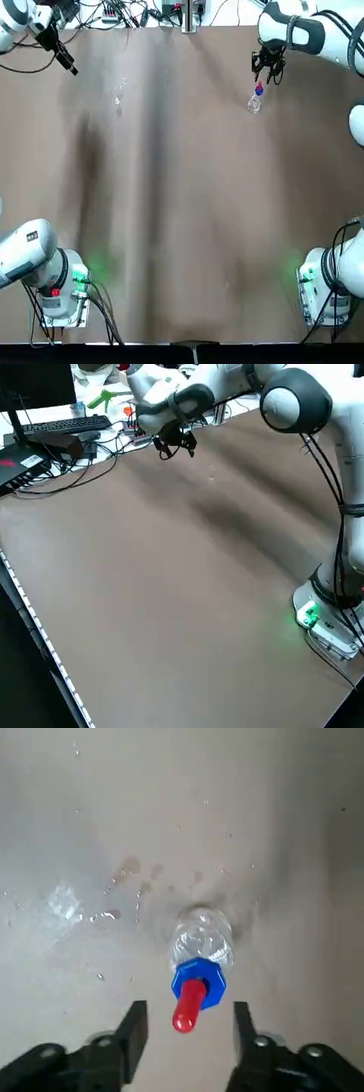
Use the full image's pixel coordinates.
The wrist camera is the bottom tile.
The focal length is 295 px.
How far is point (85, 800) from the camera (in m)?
0.27
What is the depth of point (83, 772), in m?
0.26
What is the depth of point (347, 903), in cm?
28.3
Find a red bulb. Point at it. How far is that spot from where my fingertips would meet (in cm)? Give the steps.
Where the fingertips would meet: at (191, 1014), depth ≈ 15.6 cm
Red bulb: at (185, 1006), depth ≈ 16.4 cm
Forward = object depth − fingertip depth = 16.4 − 15.6 = 0.8 cm
Right of the fingertips ≈ -0.4 cm
Down from the fingertips ≈ -0.1 cm
Total distance = √(forward² + right² + down²) = √(0.8² + (-0.4)² + (-0.1)²) = 0.9 cm
